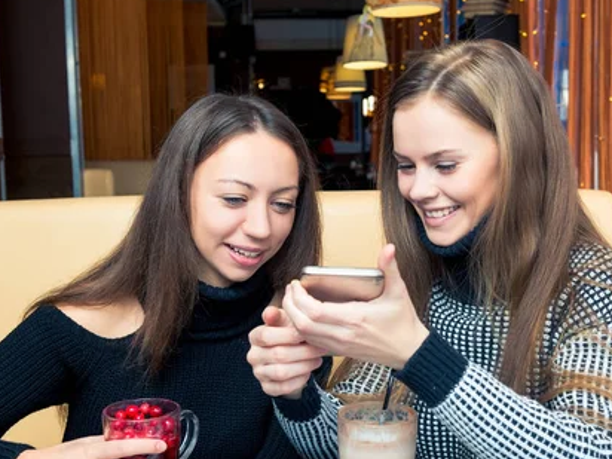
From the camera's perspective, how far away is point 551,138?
145 centimetres

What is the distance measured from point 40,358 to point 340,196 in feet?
2.90

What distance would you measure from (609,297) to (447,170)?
327 mm

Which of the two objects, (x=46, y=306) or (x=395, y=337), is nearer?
(x=395, y=337)

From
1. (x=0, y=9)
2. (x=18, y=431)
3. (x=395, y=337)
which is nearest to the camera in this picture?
(x=395, y=337)

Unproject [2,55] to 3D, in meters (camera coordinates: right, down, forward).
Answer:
(-1.63, -0.93, 4.70)

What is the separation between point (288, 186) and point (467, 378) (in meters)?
0.58

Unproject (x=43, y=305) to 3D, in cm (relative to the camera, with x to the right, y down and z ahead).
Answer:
(-47, 14, 156)

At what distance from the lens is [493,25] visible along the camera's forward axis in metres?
3.47

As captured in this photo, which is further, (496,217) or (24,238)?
(24,238)

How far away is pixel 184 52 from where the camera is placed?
562 cm

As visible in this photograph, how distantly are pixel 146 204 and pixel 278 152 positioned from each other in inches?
10.6

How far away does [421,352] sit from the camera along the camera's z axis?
1.06 meters

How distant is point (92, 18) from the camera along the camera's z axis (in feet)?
15.8

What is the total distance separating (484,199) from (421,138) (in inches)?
5.8

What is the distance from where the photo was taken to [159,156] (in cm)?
161

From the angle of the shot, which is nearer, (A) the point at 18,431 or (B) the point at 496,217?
(B) the point at 496,217

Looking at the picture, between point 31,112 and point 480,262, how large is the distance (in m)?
3.74

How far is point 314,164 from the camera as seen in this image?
1.71 metres

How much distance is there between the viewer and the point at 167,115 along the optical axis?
206 inches

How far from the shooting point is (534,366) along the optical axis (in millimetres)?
1359

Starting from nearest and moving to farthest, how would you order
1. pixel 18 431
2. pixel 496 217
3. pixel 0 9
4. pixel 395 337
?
pixel 395 337 → pixel 496 217 → pixel 18 431 → pixel 0 9

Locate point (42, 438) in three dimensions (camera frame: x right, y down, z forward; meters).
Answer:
(-0.62, 0.50, 2.04)
